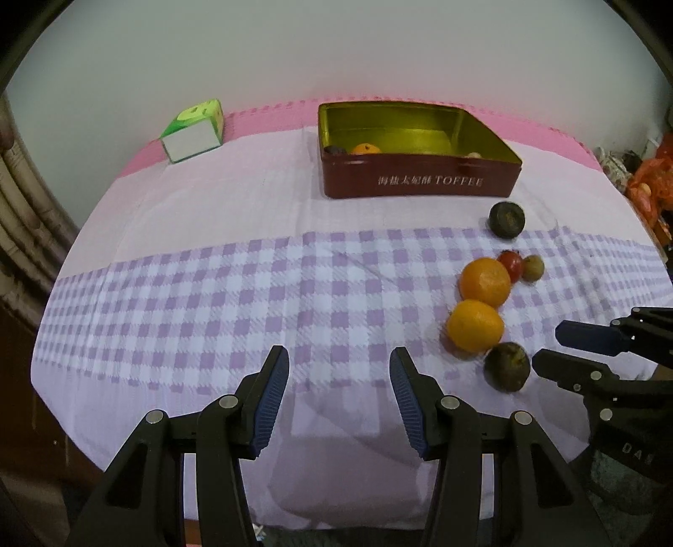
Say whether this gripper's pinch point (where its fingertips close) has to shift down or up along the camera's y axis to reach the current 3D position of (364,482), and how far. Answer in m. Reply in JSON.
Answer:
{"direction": "down", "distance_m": 0.085}

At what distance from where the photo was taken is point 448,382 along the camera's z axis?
0.156m

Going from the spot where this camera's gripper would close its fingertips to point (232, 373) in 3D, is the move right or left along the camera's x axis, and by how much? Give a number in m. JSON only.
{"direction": "left", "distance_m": 0.074}

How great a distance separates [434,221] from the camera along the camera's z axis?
23.6 centimetres

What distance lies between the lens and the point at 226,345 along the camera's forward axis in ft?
0.583

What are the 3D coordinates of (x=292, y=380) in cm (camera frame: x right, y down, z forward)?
(-3.0, 6.3, 16.2)

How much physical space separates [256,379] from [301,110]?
494mm

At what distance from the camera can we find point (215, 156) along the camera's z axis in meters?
0.339

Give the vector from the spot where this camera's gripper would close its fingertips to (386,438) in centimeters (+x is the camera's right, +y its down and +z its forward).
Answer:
(3.1, 6.1, 0.8)

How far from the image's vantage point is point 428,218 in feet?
0.784

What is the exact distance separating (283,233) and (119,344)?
19.6 centimetres

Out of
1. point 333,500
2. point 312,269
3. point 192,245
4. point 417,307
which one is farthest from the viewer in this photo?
point 192,245

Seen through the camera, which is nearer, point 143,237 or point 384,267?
point 384,267

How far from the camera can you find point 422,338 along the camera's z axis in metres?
0.174

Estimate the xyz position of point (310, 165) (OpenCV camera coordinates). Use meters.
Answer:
(-0.034, -0.148, 0.297)

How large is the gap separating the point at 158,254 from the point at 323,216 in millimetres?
183

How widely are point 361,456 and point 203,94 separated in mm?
659

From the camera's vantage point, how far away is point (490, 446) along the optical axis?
0.198 ft

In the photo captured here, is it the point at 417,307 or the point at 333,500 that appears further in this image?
the point at 417,307

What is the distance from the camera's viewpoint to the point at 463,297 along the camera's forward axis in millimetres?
180

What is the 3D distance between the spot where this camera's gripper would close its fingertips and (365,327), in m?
0.055

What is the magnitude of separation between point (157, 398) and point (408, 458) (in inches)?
7.36

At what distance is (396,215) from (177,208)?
0.861ft

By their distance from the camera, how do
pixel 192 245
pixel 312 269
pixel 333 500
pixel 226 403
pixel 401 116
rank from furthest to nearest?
1. pixel 401 116
2. pixel 192 245
3. pixel 312 269
4. pixel 333 500
5. pixel 226 403

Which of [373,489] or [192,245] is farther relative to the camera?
[192,245]

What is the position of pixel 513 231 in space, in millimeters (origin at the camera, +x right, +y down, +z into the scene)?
(174, -53, 210)

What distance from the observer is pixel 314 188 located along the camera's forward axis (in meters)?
0.270
